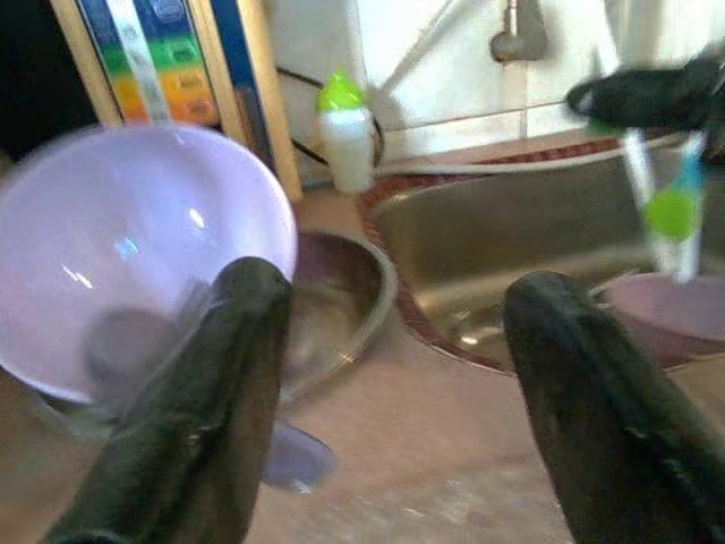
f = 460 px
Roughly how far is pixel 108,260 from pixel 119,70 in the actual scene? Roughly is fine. 16 cm.
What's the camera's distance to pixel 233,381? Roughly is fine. 6 cm.
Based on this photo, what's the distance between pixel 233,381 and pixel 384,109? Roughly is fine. 50 cm.
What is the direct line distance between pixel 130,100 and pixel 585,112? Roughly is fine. 30 cm.
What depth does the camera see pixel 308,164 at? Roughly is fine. 52 cm.
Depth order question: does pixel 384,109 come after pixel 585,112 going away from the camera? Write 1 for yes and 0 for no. 1
